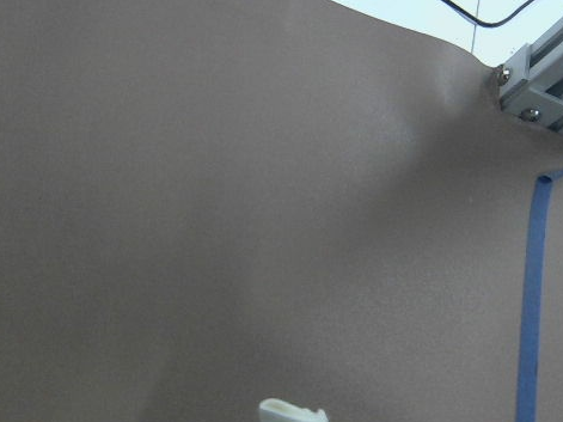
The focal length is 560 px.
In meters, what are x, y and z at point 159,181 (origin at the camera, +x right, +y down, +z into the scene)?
(-0.054, -0.013, 0.244)

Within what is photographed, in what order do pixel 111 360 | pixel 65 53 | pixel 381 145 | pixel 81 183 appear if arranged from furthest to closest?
1. pixel 381 145
2. pixel 65 53
3. pixel 81 183
4. pixel 111 360

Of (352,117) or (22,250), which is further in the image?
(352,117)

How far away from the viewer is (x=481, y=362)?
0.852ft

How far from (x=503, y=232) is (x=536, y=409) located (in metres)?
0.09

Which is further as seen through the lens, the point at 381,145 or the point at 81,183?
the point at 381,145

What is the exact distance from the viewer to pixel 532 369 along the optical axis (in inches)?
10.49

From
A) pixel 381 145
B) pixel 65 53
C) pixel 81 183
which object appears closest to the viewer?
pixel 81 183

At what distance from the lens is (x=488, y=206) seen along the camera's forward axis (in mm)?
295

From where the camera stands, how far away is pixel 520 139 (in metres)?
0.32

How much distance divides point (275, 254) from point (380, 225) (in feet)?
0.19

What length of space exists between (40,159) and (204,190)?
0.234 ft

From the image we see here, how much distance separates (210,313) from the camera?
0.752 feet

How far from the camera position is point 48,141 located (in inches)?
9.24

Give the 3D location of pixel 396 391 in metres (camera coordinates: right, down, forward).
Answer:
(0.049, 0.077, 0.242)

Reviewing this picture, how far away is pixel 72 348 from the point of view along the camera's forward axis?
208 millimetres

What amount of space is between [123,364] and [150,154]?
9.1cm

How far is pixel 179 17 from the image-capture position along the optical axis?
0.918 ft

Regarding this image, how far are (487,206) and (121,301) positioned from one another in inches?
7.49

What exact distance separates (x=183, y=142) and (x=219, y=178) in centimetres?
2.4

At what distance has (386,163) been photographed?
28.6 cm

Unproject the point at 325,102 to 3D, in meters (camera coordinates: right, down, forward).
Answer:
(0.023, -0.056, 0.288)

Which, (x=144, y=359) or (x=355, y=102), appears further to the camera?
(x=355, y=102)
